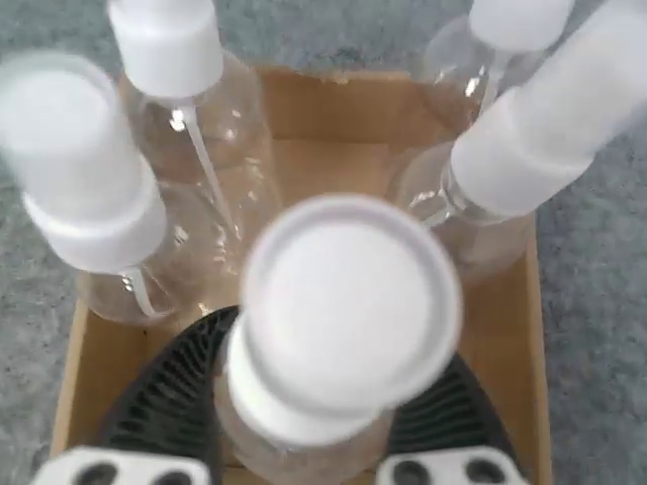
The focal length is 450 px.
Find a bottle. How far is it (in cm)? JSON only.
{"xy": [143, 243], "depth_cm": 9.3}
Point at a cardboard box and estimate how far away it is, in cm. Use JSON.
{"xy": [331, 123], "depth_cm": 22.3}
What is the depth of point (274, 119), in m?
0.222
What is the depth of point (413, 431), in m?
0.087
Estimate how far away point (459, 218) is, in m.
0.116
